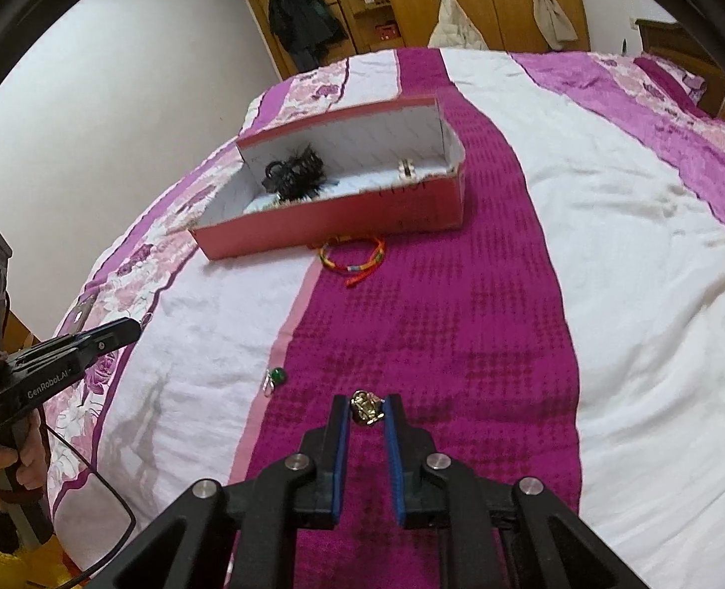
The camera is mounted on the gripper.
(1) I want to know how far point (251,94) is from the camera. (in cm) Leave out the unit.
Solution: 225.1
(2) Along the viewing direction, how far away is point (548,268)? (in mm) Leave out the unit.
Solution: 184
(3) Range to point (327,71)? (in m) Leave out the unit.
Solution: 1.045
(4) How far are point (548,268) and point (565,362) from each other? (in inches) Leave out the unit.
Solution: 3.0
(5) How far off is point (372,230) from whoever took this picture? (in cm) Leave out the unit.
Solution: 25.5
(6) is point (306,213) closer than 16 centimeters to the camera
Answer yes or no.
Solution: no
